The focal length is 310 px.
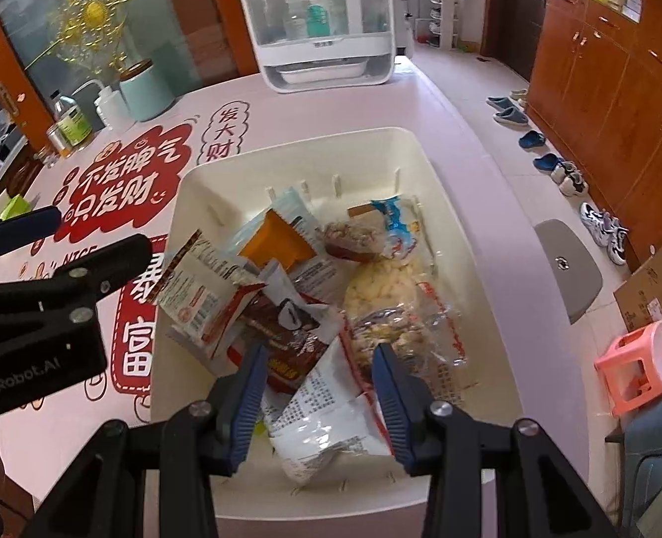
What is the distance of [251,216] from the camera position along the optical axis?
34.8 cm

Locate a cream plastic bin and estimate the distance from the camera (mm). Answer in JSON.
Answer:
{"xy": [199, 188], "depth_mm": 299}

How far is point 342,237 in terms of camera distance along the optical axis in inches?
9.68

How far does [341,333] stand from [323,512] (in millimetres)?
119

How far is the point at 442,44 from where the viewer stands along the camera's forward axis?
224.4 cm

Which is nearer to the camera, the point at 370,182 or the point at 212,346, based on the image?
the point at 212,346

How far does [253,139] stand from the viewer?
44.1cm

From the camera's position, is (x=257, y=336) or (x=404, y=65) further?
(x=404, y=65)

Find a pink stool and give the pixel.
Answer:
[641,367]

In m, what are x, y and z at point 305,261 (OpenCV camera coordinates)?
(-0.020, -0.006, 0.244)

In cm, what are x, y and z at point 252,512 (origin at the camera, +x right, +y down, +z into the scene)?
(-4.6, 15.0, 13.7)

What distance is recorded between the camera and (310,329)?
214mm

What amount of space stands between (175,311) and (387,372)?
6.27 inches

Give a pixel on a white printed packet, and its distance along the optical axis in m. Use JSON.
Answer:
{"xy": [328, 407], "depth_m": 0.170}

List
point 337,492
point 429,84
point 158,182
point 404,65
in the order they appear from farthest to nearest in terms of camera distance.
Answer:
point 404,65
point 429,84
point 158,182
point 337,492

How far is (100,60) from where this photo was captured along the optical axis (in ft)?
1.531

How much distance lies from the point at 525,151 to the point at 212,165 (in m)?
1.781

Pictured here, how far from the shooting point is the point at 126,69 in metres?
0.467

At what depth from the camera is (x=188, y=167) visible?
42.8 cm

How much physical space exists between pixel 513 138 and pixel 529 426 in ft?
6.359

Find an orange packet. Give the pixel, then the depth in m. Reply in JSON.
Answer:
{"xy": [276, 248], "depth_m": 0.230}

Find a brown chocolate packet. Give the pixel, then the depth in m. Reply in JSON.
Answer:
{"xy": [289, 337], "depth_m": 0.206}
